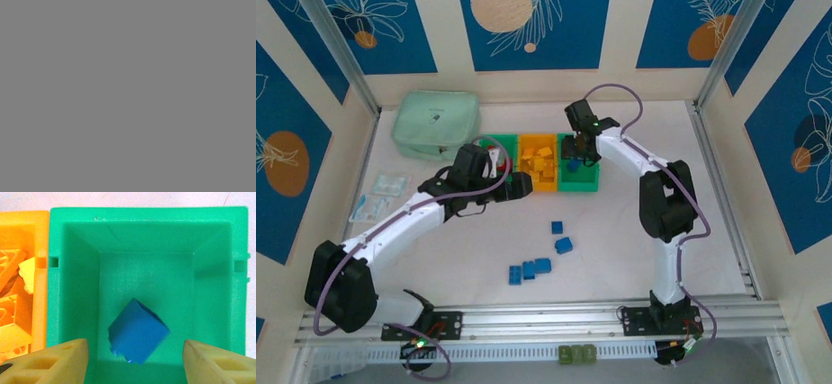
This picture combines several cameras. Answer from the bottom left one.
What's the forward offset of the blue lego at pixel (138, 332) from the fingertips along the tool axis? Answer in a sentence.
The approach depth from the fingertips to the blue lego at pixel (138, 332) is about 0.033 meters.
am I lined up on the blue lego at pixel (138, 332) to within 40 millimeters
yes
